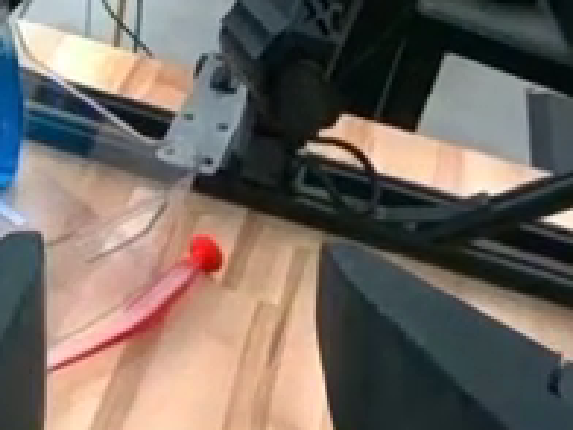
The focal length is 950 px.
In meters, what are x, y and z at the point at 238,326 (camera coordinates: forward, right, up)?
(0.656, -0.035, -0.074)

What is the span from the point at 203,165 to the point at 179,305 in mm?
131

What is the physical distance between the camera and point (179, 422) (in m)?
0.583

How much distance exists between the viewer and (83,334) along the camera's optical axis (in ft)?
1.997

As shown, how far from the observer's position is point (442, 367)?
81 millimetres

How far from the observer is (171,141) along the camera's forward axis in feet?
2.468

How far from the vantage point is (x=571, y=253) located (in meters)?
0.791

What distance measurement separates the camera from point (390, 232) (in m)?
0.746

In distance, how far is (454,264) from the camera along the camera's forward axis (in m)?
0.754

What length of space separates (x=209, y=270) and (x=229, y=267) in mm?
24

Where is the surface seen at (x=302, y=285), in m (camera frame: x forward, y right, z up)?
(0.703, 0.008, -0.049)

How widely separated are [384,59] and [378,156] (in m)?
0.251

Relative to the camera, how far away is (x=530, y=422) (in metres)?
0.072

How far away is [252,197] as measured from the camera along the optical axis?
0.754 m

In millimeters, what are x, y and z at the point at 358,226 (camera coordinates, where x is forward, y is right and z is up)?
(750, 50, -7)
